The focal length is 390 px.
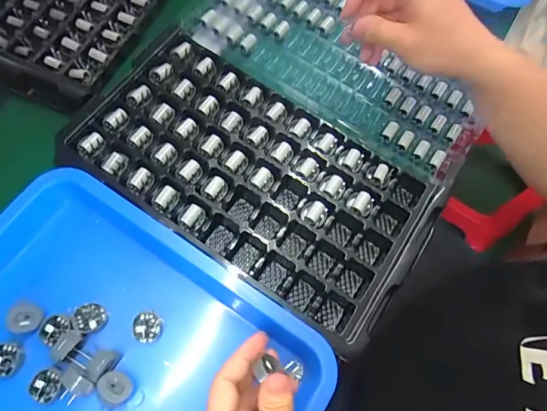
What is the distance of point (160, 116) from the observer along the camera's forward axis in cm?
41.1

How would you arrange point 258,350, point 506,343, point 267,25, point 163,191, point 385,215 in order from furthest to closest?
point 267,25, point 385,215, point 163,191, point 506,343, point 258,350

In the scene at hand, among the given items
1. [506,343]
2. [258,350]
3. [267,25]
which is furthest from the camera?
[267,25]

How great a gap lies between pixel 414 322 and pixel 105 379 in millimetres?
315

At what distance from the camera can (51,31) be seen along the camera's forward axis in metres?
0.46

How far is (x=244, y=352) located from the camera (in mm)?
290

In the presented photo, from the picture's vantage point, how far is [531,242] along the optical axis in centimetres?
99.1

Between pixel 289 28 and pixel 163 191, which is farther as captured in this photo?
pixel 289 28

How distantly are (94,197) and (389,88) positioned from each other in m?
0.35

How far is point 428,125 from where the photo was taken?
45.8cm

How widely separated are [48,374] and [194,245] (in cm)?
16.5

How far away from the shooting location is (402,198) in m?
0.44

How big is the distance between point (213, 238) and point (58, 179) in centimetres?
15.8

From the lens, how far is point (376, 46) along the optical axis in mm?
401

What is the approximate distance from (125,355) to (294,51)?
38.4 centimetres

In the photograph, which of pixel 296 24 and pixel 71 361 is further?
pixel 296 24

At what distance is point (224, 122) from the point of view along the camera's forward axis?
421 millimetres

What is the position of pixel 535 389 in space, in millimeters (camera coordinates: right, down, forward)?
(171, 121, 262)

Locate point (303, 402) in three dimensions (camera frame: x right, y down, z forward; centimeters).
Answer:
(2.5, 16.9, 33.1)

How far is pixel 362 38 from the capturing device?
398mm

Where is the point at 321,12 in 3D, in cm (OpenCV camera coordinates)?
(6.0, -24.2, 49.8)

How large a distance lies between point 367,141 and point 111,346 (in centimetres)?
33.6

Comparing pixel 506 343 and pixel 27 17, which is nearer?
pixel 506 343
